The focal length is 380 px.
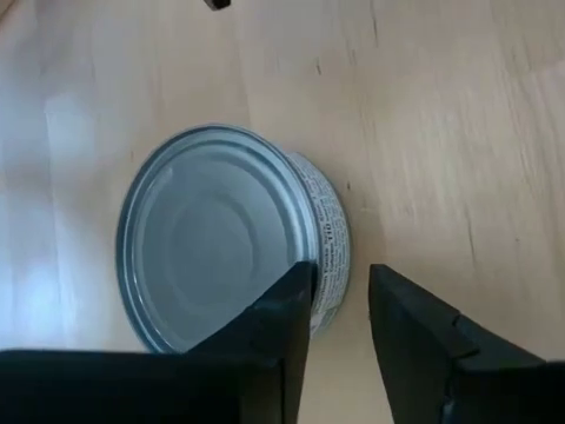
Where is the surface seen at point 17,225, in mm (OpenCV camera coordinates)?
(-159, 8, 236)

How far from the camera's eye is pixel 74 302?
20.6 cm

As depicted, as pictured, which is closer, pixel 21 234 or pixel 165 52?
pixel 165 52

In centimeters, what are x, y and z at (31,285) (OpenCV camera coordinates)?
(-14.5, 4.3, 22.7)

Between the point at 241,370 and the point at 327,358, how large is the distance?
0.354 ft

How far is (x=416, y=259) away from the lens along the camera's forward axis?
0.120 m

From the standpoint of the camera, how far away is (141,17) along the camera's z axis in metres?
0.188

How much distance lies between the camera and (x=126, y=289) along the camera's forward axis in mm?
141

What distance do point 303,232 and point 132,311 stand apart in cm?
7.4

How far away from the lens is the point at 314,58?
0.141 metres

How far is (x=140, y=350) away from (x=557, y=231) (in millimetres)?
173

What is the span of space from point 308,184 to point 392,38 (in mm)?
60

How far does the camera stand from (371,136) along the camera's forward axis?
0.129 m

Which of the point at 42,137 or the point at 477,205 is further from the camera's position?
the point at 42,137

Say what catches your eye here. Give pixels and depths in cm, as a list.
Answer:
- silver-topped tin (224, 236): 12.1 cm

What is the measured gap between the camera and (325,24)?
13.9 centimetres

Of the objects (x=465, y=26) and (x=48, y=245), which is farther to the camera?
(x=48, y=245)

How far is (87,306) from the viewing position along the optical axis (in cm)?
20.0
